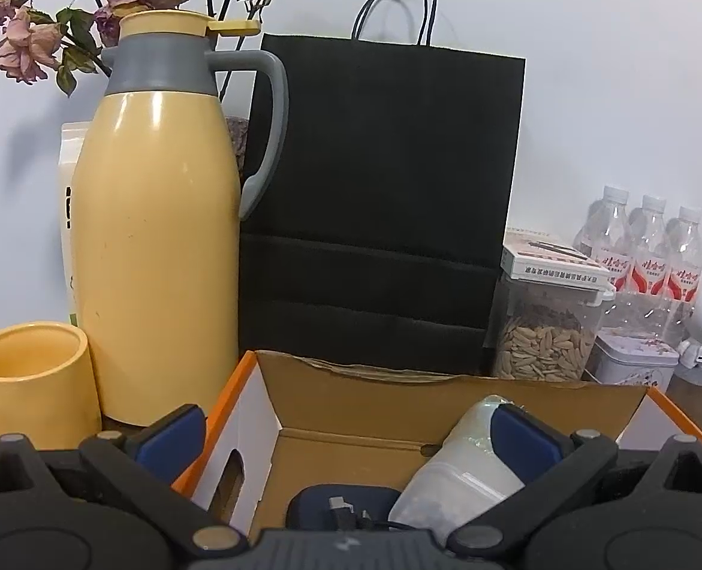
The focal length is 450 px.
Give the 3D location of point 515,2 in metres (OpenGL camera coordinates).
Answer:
(0.199, 0.345, -0.439)

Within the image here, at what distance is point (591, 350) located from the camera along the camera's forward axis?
1.497ft

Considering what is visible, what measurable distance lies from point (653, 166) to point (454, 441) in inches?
18.61

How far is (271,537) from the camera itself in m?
0.058

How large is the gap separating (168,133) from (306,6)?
30.3 cm

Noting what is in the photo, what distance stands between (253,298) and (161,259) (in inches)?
6.39

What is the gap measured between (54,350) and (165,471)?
26.1cm

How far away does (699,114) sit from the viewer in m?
0.448

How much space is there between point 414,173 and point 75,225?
0.967 feet

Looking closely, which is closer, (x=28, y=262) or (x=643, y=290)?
(x=643, y=290)

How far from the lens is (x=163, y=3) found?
298 mm

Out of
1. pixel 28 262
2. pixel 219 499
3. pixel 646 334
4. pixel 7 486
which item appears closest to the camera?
pixel 7 486

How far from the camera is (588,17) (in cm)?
43.3

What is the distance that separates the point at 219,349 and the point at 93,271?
0.116 m

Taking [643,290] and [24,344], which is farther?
[643,290]

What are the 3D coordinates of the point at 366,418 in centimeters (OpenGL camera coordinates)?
(1.2, -10.0, -32.5)

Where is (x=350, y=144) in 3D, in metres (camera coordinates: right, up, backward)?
(-0.001, 0.132, -0.407)

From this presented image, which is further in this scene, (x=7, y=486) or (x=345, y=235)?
(x=345, y=235)

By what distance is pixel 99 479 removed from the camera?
74mm

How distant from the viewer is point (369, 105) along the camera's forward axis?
39.6 centimetres

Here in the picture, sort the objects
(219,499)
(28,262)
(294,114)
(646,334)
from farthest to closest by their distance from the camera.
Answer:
(28,262) > (646,334) > (294,114) > (219,499)

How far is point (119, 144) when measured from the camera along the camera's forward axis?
26.7 centimetres

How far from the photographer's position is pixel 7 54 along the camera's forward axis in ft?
0.874
